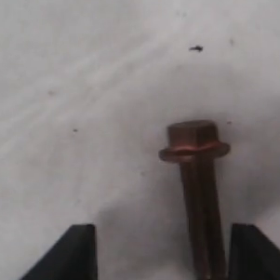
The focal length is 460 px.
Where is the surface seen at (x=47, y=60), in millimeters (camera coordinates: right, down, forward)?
(-27, -23, 135)

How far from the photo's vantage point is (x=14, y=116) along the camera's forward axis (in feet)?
0.443

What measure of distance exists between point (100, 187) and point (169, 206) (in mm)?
22

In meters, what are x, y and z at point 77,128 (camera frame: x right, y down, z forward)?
(-0.018, -0.004, 0.137)

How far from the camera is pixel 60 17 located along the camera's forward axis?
13.5cm

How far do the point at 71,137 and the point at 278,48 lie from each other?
0.070 m

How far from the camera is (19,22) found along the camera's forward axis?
0.438 feet

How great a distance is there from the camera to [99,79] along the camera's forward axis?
13.7 cm

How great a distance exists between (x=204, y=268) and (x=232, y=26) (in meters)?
0.073

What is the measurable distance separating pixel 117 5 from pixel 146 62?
19 millimetres

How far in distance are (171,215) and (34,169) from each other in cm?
4.4

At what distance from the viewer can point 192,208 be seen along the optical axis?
13.2 cm

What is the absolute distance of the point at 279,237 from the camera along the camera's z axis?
0.145 m

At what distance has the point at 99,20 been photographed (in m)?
0.136

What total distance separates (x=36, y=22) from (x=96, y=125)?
0.113 ft

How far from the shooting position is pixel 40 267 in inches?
3.66

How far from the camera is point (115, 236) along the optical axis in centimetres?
14.0

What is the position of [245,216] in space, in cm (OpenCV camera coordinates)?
(3.3, 2.4, 14.4)
